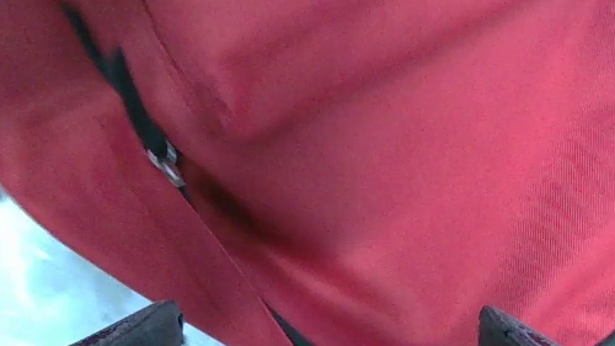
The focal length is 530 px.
Q: is it lined up with the bag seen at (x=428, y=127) within 3 centimeters or not
A: no
Q: How far off is the bag from whoever took this picture, in centimetres? Leave out the unit.
A: 23.7
